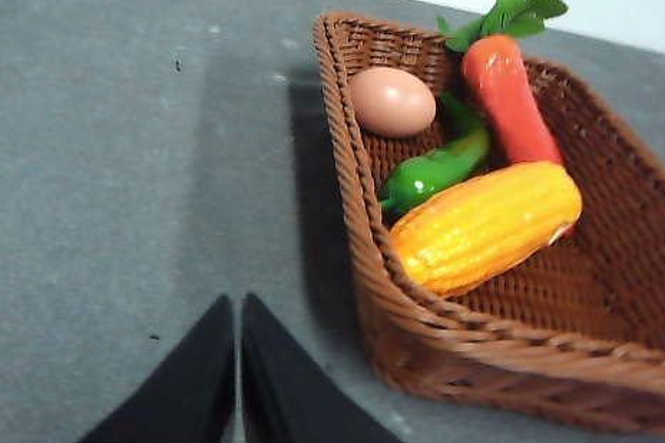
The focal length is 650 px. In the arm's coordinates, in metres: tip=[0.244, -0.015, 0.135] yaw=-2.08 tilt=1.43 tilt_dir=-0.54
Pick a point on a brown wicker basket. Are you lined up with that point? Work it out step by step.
Brown wicker basket: at (573, 337)
Spot straight below the gripper: below the picture
Gap right in the picture ≈ 0.128 m
Gap up in the picture ≈ 0.073 m
Picture right, in the arm's axes = (cos(yaw), sin(yaw)) = (cos(-2.08), sin(-2.08)) = (-0.487, -0.873)
Picture up, in the arm's axes = (-sin(yaw), cos(yaw)) = (0.873, -0.487)
Move = gap right · picture right + gap up · picture up = 0.128 · (-0.487, -0.873) + 0.073 · (0.873, -0.487) = (0.001, -0.147) m
Goal = tip + move = (0.244, -0.015) + (0.001, -0.147) = (0.245, -0.162) m
Length of the move = √(0.001² + (-0.147)²) = 0.147 m
Lined up (within 0.02 m)? 0.147 ≥ 0.02, so no
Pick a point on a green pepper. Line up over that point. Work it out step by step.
Green pepper: at (423, 175)
Spot straight below the gripper: below the picture
Gap right in the picture ≈ 0.113 m
Gap up in the picture ≈ 0.200 m
Picture right, in the arm's axes = (cos(yaw), sin(yaw)) = (cos(-2.08), sin(-2.08)) = (-0.487, -0.873)
Picture up, in the arm's axes = (-sin(yaw), cos(yaw)) = (0.873, -0.487)
Move = gap right · picture right + gap up · picture up = 0.113 · (-0.487, -0.873) + 0.200 · (0.873, -0.487) = (0.120, -0.196) m
Goal = tip + move = (0.244, -0.015) + (0.120, -0.196) = (0.364, -0.211) m
Length of the move = √(0.120² + (-0.196)²) = 0.230 m
Lined up already (within 0.02 m)? 0.230 ≥ 0.02, so no
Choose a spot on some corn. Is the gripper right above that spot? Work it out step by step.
Corn: at (488, 222)
Spot straight below the gripper: below the picture
Gap right in the picture ≈ 0.127 m
Gap up in the picture ≈ 0.151 m
Picture right, in the arm's axes = (cos(yaw), sin(yaw)) = (cos(-2.08), sin(-2.08)) = (-0.487, -0.873)
Picture up, in the arm's axes = (-sin(yaw), cos(yaw)) = (0.873, -0.487)
Move = gap right · picture right + gap up · picture up = 0.127 · (-0.487, -0.873) + 0.151 · (0.873, -0.487) = (0.070, -0.184) m
Goal = tip + move = (0.244, -0.015) + (0.070, -0.184) = (0.314, -0.199) m
Length of the move = √(0.070² + (-0.184)²) = 0.197 m
Lined up (within 0.02 m)? 0.197 ≥ 0.02, so no
